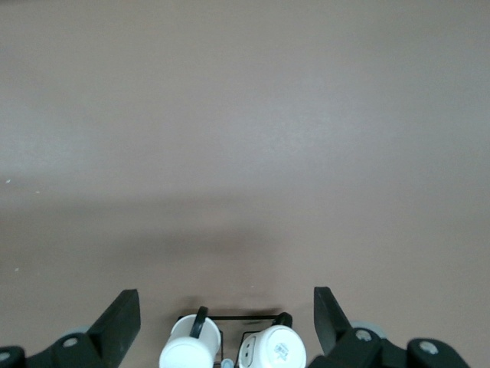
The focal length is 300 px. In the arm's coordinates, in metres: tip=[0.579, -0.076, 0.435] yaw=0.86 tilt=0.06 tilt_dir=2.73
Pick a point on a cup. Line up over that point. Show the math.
Cup: pixel (193, 344)
Going straight down, the gripper lands at: (243, 201)
Error right in the image: about -0.081 m
Error up in the image: about -0.214 m
Image right, in the arm's axes = (cos(yaw), sin(yaw)) = (cos(0.86), sin(0.86)) = (0.652, 0.758)
Image up, in the arm's axes = (-sin(yaw), cos(yaw)) = (-0.758, 0.652)
Move = error right * image right + error up * image up = -0.081 * (0.652, 0.758) + (-0.214) * (-0.758, 0.652) = (0.109, -0.201) m
Target = tip + move = (0.579, -0.076) + (0.109, -0.201) = (0.688, -0.277) m
Length of the move = sqrt(0.109^2 + (-0.201)^2) = 0.229 m
Lined up before moving (within 0.02 m)? 0.229 >= 0.02, so no
